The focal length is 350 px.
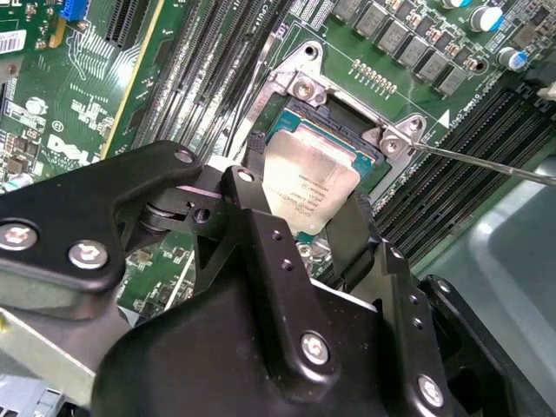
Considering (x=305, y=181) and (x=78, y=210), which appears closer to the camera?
(x=78, y=210)

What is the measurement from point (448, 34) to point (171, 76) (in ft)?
0.367

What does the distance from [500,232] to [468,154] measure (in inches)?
1.78

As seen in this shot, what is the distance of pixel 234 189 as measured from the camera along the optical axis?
0.332ft

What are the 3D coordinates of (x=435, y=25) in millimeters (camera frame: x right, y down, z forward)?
(61, -70, 131)

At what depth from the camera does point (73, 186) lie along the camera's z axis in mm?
74

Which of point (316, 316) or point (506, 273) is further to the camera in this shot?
point (506, 273)

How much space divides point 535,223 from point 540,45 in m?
0.076

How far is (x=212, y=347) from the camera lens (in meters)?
0.060

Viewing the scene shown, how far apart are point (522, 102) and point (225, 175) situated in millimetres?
127

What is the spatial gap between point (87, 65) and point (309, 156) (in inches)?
4.00

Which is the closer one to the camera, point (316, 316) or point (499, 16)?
point (316, 316)

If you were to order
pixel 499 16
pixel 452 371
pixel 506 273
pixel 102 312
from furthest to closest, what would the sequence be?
pixel 506 273
pixel 499 16
pixel 452 371
pixel 102 312

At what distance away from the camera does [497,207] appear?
173 millimetres

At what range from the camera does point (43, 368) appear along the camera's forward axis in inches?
2.33

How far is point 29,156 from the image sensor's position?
0.550ft

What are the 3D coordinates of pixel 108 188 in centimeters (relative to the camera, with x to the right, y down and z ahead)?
(-3.8, -0.4, 7.8)

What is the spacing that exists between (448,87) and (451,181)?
0.150ft

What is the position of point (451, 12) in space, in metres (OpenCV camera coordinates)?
(0.066, -0.073, 0.129)

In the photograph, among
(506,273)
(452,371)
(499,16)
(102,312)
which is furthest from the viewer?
(506,273)

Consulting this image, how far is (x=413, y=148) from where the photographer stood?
154 millimetres

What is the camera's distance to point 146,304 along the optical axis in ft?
0.723

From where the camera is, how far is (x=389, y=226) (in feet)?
0.588
